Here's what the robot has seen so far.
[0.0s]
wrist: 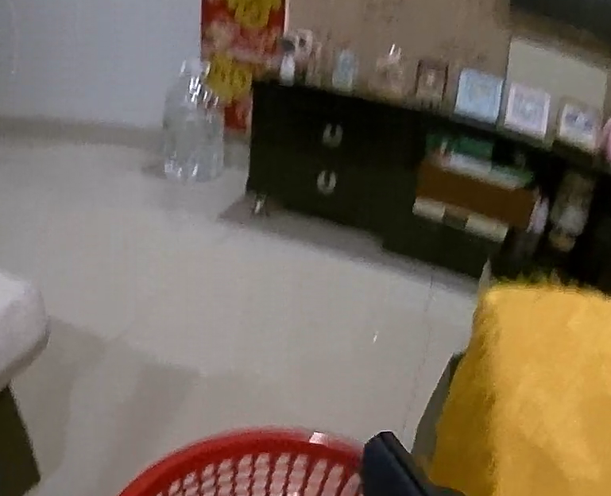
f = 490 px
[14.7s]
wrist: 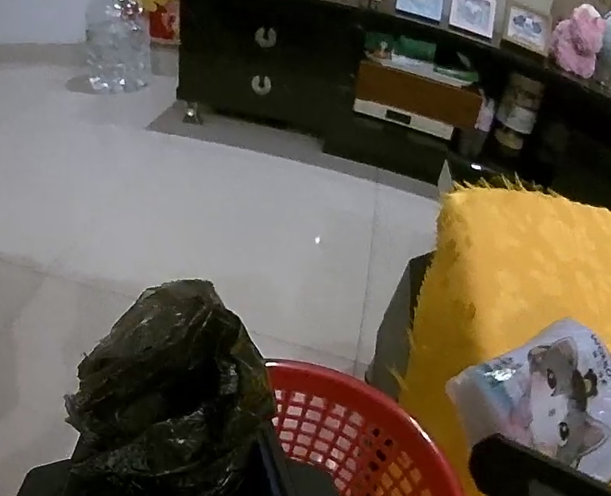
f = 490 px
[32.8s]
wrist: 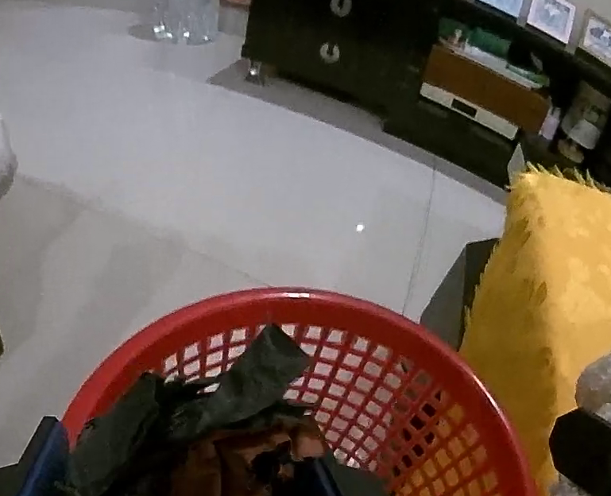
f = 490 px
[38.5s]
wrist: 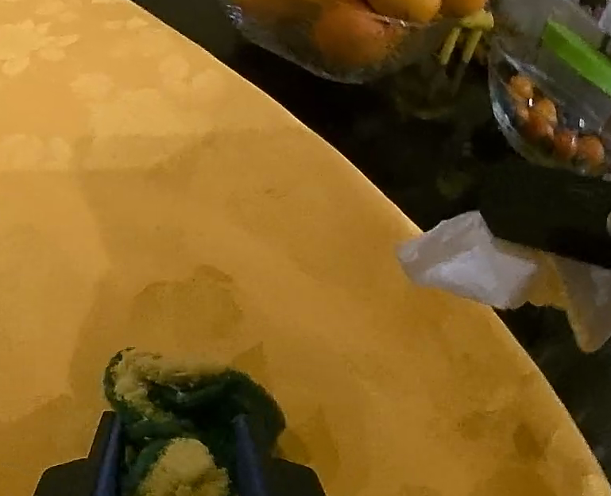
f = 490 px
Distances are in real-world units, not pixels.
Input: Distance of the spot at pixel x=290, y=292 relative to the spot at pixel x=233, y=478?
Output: 0.08 meters
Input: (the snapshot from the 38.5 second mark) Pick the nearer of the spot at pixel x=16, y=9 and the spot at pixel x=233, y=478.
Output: the spot at pixel x=233, y=478
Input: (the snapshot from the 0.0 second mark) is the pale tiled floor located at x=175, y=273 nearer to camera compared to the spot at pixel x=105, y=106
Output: yes
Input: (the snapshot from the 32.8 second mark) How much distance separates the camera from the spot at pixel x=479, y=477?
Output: 0.21 meters
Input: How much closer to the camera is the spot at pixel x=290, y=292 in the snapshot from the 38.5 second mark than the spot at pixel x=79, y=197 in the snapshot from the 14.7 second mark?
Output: 0.88 meters
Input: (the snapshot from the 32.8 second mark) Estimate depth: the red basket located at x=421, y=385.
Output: 0.24 meters
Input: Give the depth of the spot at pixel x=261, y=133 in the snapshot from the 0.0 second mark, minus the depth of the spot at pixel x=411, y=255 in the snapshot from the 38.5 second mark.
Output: 1.28 meters
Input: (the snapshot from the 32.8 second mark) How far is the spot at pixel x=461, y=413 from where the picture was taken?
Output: 0.23 meters
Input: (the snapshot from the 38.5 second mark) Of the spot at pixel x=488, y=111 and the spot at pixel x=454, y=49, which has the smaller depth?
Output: the spot at pixel x=488, y=111
